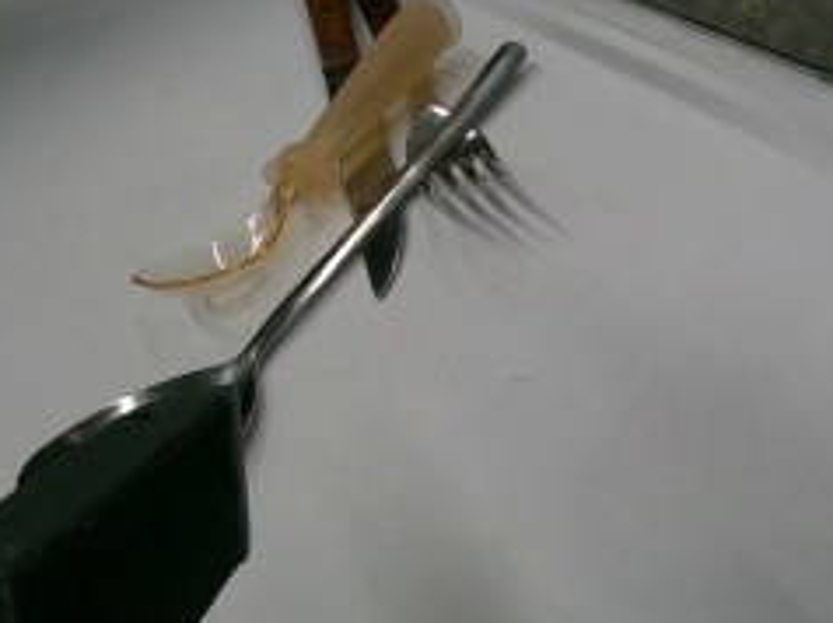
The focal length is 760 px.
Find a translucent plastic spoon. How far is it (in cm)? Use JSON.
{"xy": [215, 264], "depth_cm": 20.7}
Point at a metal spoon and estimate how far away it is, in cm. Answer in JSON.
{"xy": [474, 106], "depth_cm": 22.7}
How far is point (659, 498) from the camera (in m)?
0.140
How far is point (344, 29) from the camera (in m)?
0.264
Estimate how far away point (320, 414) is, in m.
0.167
